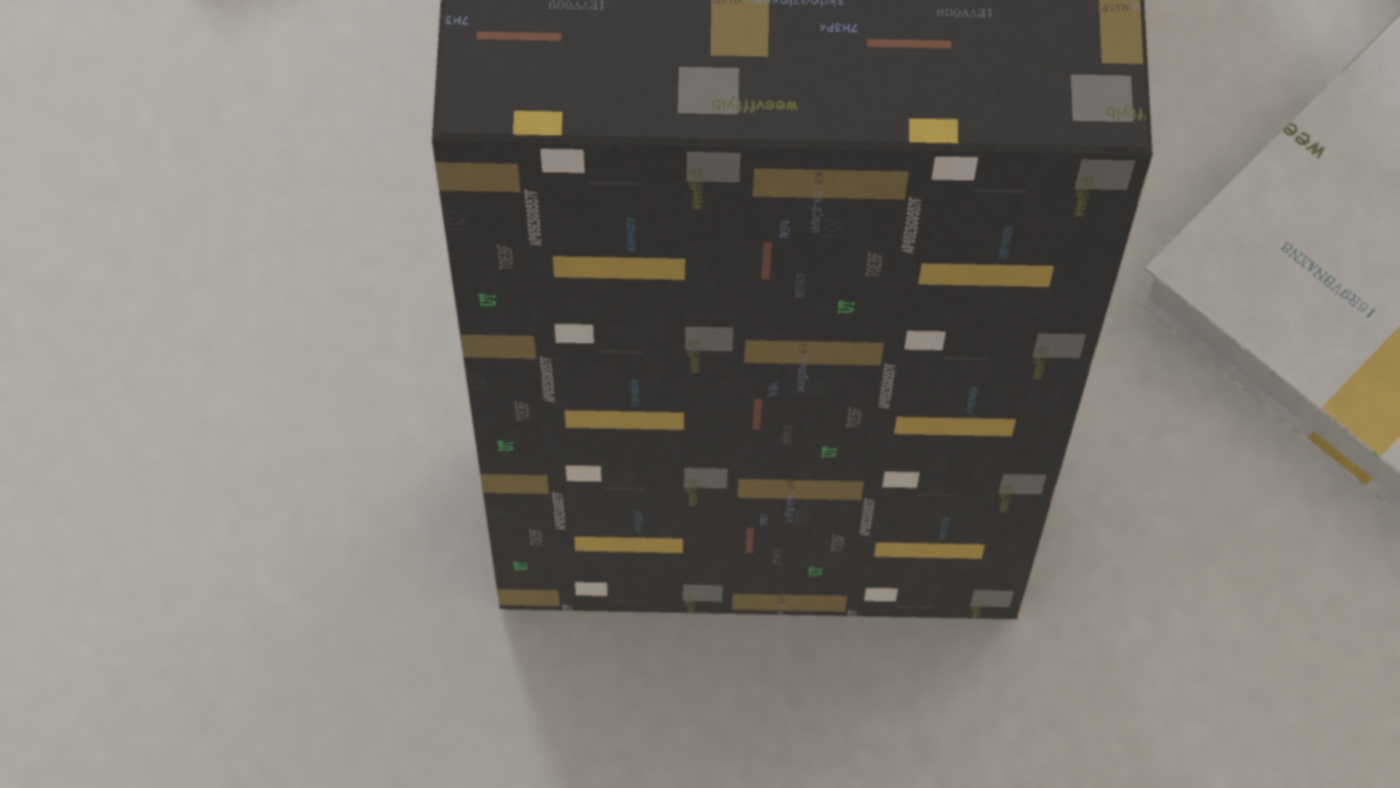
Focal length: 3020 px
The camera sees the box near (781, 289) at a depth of 43 cm.
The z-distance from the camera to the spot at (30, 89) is 60 cm.
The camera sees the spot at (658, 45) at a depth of 40 cm.
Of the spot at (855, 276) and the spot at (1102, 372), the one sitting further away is the spot at (1102, 372).
